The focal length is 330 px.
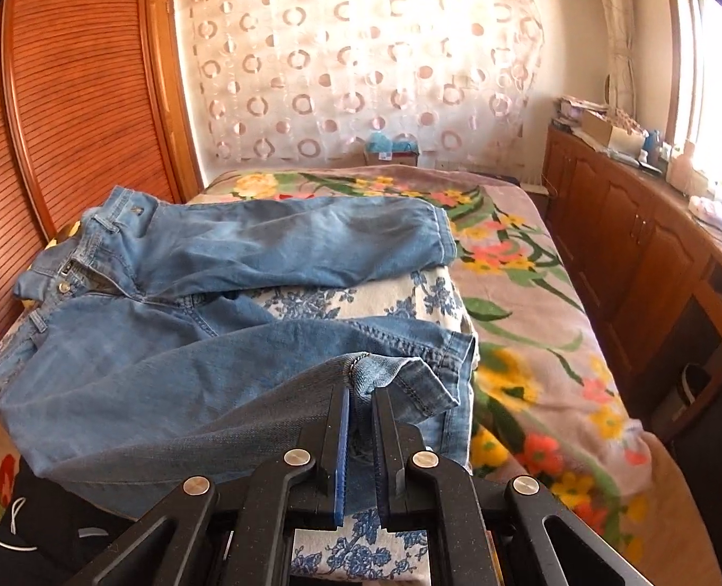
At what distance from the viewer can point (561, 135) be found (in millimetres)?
1527

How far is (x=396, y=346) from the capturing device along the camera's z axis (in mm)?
209

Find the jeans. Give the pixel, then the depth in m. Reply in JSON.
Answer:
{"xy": [218, 340], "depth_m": 0.220}

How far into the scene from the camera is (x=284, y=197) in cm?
127.3

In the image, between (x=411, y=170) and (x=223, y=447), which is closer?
(x=223, y=447)

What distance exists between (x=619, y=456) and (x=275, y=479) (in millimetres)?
604

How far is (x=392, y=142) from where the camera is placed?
6.321 ft

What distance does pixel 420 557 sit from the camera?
0.474 feet

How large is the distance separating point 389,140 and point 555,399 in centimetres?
185.9

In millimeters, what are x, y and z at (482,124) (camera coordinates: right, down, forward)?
(761, -1067, 1762)

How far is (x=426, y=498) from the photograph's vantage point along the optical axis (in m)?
0.07

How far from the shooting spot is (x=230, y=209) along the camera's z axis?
0.48 meters

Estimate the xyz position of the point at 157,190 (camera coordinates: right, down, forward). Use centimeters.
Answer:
(-90.2, -47.0, 120.8)

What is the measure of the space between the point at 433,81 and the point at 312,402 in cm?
210.9

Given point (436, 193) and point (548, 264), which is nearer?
point (548, 264)

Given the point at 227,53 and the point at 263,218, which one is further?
the point at 227,53

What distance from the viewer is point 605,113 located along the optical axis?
4.203ft

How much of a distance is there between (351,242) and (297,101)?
1929mm
